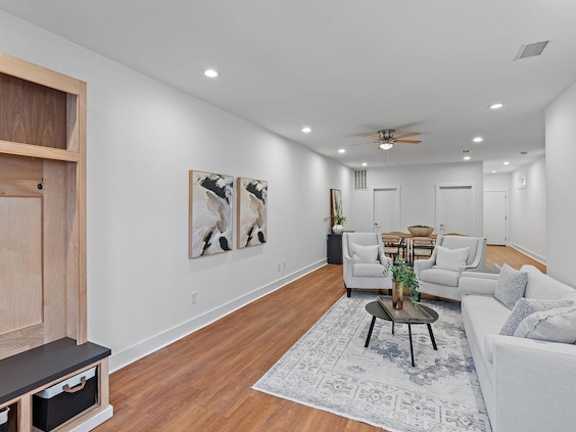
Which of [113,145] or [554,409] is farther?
[113,145]

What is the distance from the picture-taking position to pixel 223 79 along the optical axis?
10.2 ft

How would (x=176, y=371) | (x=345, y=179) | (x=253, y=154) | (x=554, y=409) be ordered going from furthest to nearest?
(x=345, y=179)
(x=253, y=154)
(x=176, y=371)
(x=554, y=409)

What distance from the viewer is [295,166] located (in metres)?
6.14

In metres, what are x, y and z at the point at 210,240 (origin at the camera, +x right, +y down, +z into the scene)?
(-0.93, 0.29, 3.81)

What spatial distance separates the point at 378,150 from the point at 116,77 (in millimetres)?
5383

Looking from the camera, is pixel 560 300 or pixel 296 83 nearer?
pixel 560 300

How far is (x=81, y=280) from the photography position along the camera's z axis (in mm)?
2206

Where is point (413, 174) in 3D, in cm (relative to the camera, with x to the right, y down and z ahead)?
(360, -121, 936)

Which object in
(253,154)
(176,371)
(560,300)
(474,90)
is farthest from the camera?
(253,154)

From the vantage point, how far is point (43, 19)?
2090 millimetres

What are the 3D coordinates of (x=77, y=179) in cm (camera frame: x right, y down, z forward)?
(-147, -26, 218)

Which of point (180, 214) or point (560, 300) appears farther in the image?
point (180, 214)

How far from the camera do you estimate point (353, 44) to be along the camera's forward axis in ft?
7.98

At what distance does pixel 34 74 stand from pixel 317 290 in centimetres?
461

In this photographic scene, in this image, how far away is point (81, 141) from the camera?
7.18 ft

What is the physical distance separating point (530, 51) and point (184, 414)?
3.76 m

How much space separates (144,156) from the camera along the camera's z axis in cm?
301

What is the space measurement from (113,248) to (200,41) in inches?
72.5

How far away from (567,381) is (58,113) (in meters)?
3.58

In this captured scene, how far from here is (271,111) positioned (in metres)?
4.16

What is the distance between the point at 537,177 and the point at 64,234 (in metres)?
9.91

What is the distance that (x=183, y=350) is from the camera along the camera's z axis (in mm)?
3139
